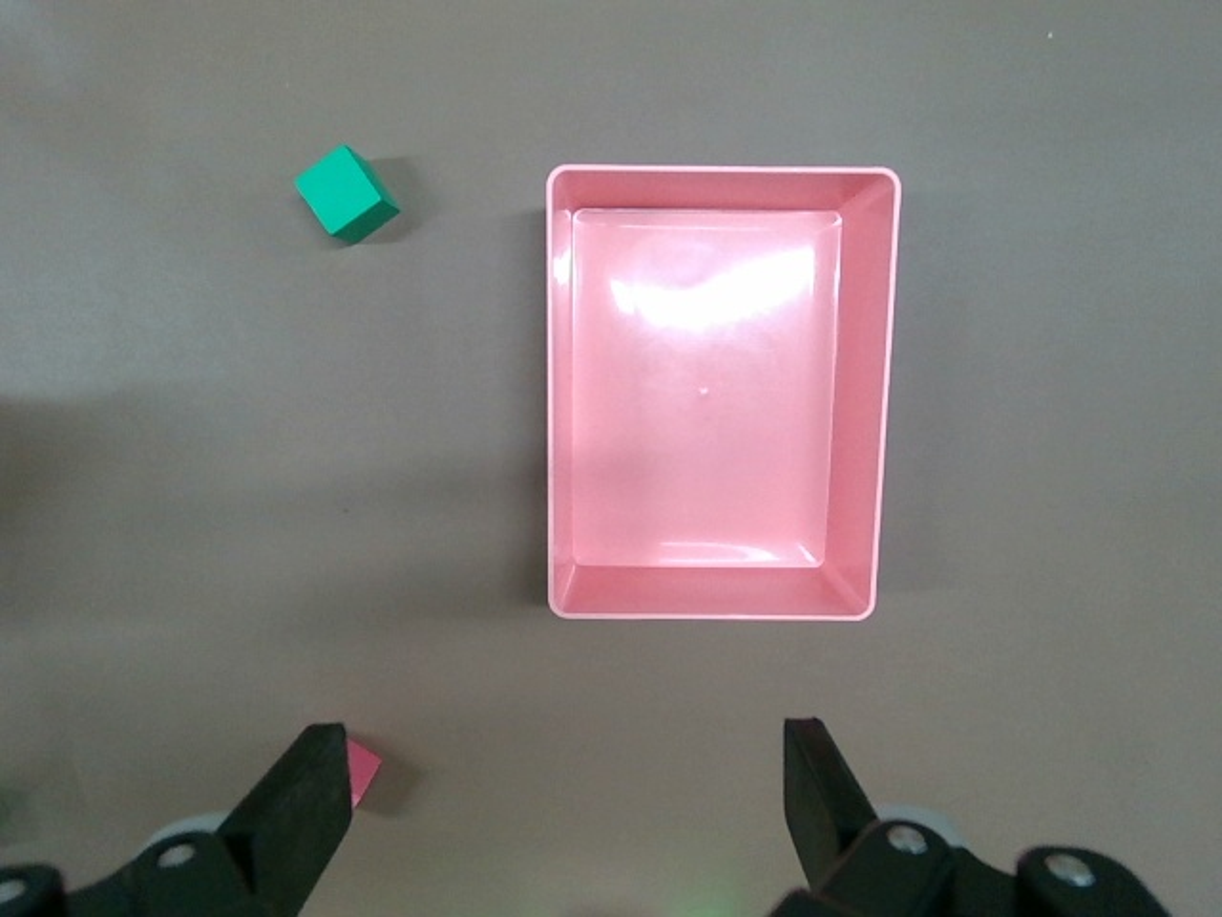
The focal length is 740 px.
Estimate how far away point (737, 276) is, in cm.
60.5
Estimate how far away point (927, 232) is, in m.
0.60
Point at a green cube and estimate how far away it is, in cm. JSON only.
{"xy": [340, 186], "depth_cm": 54.9}
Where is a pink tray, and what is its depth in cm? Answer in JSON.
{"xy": [718, 297], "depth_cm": 60.8}
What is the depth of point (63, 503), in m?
0.64
